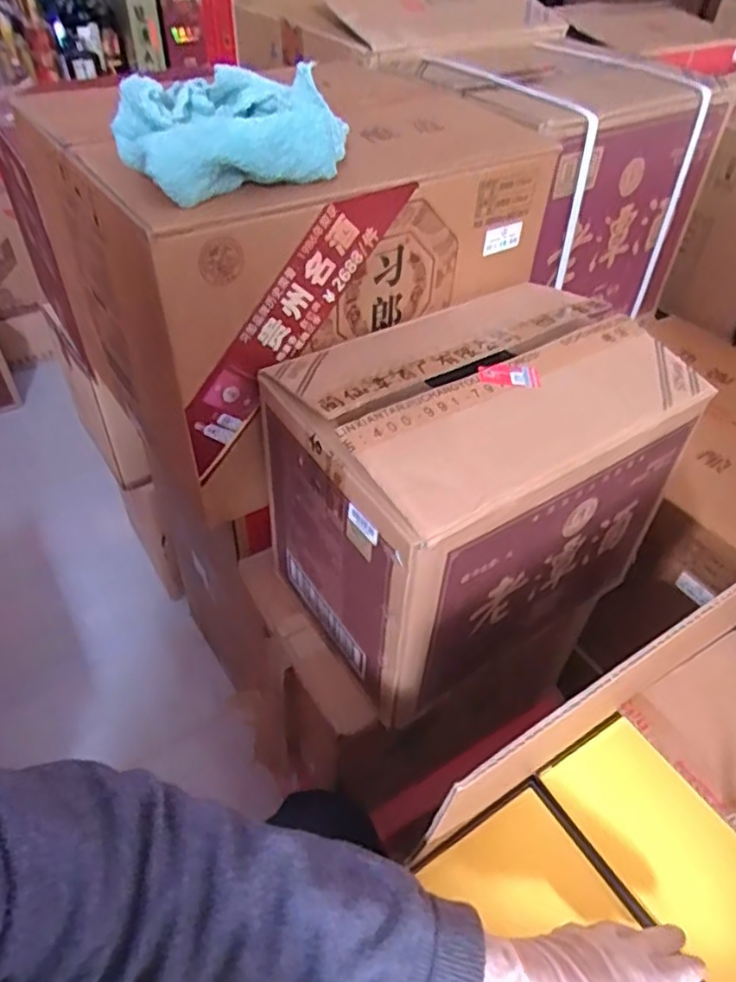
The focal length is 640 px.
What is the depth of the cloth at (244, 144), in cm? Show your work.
Edges: (117, 152), (348, 125)
True size: about 17.2 cm
Size in pixels = sqrt((348 - 117)^2 + (152 - 125)^2) = 233 px
Depth = focal length * true size / size in pixels = 640 * 17.2 / 233 = 47.2 cm
